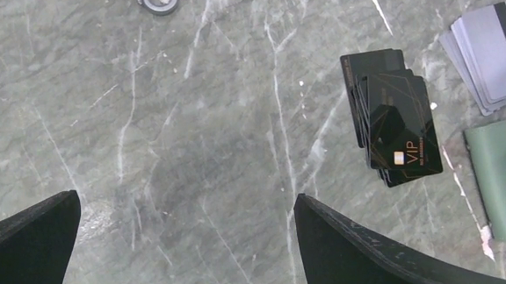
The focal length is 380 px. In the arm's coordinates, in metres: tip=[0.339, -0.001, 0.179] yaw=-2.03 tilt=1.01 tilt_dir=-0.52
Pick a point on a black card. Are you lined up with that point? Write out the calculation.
Black card: pixel (381, 60)
Spot straight below the gripper: (174, 202)
Error right in the image ~ 0.187 m
Error up in the image ~ 0.130 m
Image right, in the arm's axes = (cos(yaw), sin(yaw)) = (cos(-2.03), sin(-2.03)) = (-0.443, -0.896)
Image up, in the arm's axes = (-sin(yaw), cos(yaw)) = (0.896, -0.443)
Move = error right * image right + error up * image up = 0.187 * (-0.443, -0.896) + 0.130 * (0.896, -0.443) = (0.034, -0.225) m
Goal = tip + move = (0.339, -0.001) + (0.034, -0.225) = (0.373, -0.226) m
Length of the move = sqrt(0.034**2 + (-0.225)**2) = 0.228 m
Lined up (within 0.02 m)? 0.228 >= 0.02, so no
